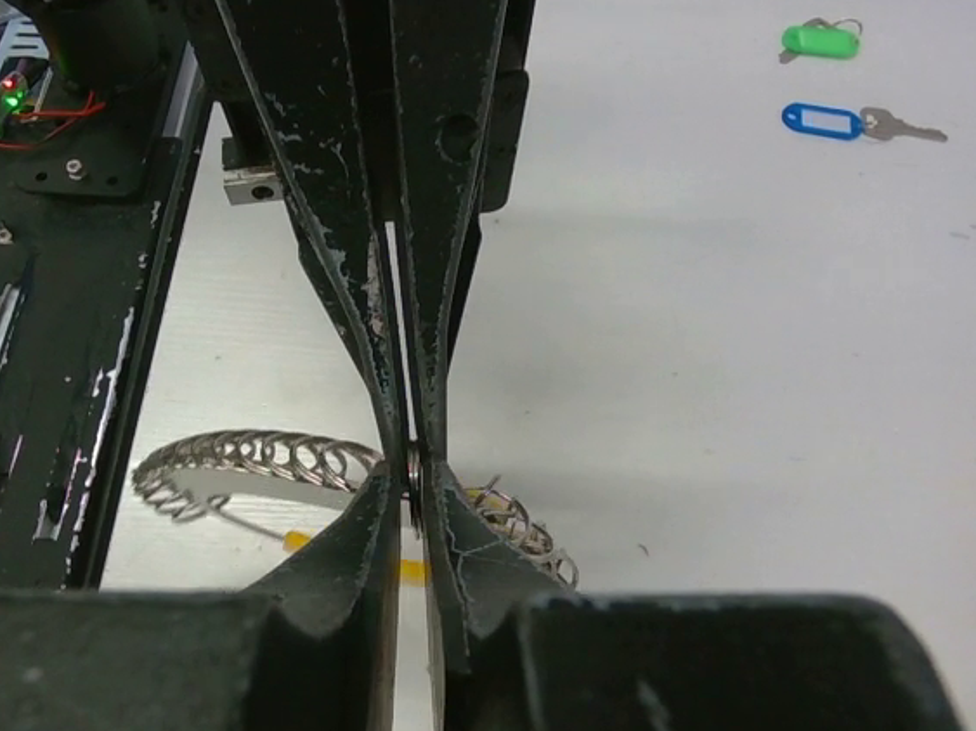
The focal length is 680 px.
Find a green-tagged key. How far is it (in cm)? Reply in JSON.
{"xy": [827, 42], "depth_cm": 44.1}
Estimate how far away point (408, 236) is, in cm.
13.5
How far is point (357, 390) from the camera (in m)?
0.340
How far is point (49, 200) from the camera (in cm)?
37.5
